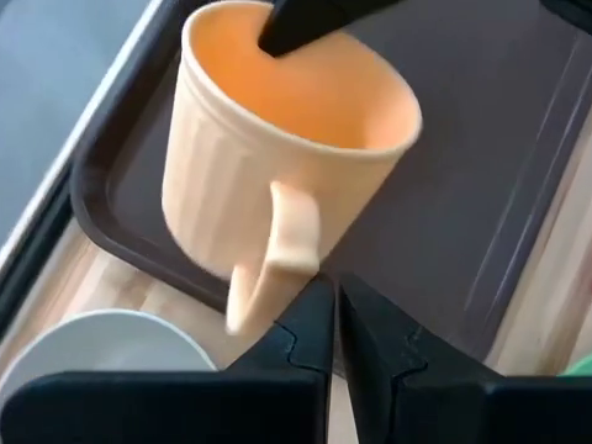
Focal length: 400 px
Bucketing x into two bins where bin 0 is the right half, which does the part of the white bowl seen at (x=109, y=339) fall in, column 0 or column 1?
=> column 1
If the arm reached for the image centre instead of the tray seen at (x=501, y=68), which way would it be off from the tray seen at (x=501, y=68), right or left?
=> left
